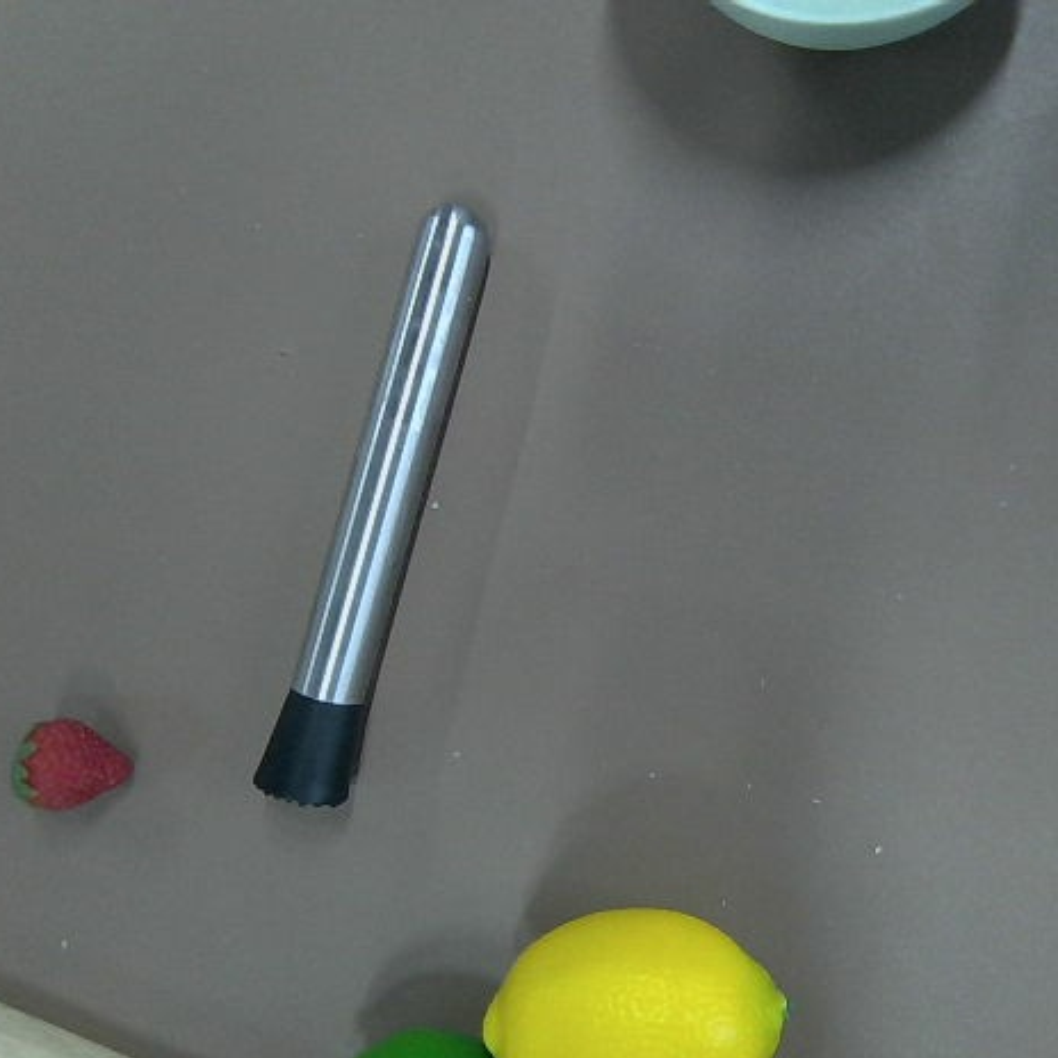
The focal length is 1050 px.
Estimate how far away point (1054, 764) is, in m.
0.336
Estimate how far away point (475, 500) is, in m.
0.369
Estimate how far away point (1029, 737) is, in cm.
33.7
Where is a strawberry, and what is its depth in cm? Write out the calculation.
Position in the image: (67, 764)
Opposite edges: (26, 739), (97, 795)
Span in pixels = sqrt((97 - 26)^2 + (795 - 739)^2) = 90 px
True span ≈ 3.1 cm
Distance from the camera = focal length * true span / span in pixels = 1050 * 3.1 / 90 = 36.2 cm
